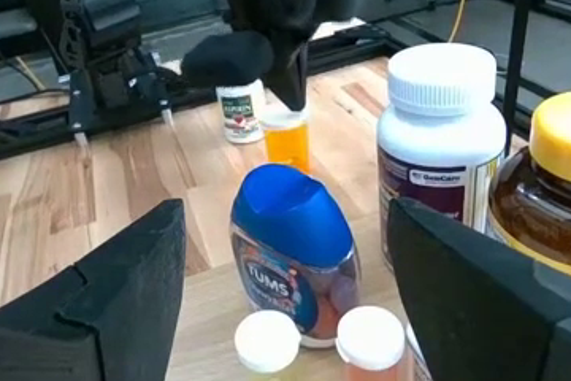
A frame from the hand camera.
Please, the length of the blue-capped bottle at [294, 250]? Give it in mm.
The physical length of the blue-capped bottle at [294, 250] comes to roughly 93 mm.
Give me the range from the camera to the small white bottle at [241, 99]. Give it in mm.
The camera sees the small white bottle at [241, 99] at a depth of 522 mm.
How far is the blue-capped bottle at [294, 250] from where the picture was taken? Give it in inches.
The range from the camera to the blue-capped bottle at [294, 250] is 9.1 in.
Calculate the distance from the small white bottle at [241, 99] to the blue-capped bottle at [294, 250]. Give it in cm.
distance from the small white bottle at [241, 99] to the blue-capped bottle at [294, 250] is roughly 30.4 cm
